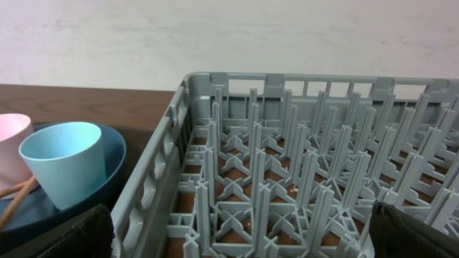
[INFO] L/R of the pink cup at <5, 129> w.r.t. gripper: Left
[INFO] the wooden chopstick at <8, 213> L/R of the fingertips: Left
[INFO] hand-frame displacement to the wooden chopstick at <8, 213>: 205 mm left, then 94 mm down, then 109 mm forward
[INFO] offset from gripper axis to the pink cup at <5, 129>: 275 mm left, then 55 mm down
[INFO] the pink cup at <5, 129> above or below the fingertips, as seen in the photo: Above
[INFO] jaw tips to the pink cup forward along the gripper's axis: 208 mm
